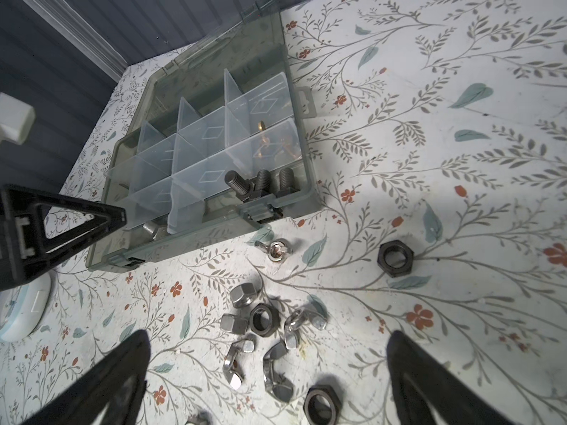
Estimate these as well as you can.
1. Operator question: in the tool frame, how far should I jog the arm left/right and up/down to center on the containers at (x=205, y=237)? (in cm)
7.1 cm left and 5.2 cm down.
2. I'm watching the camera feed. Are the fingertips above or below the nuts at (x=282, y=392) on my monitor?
Above.
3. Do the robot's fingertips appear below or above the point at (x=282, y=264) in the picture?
Below.
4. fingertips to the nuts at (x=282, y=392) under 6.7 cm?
No.
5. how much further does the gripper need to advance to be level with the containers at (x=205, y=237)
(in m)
Approximately 0.152 m.
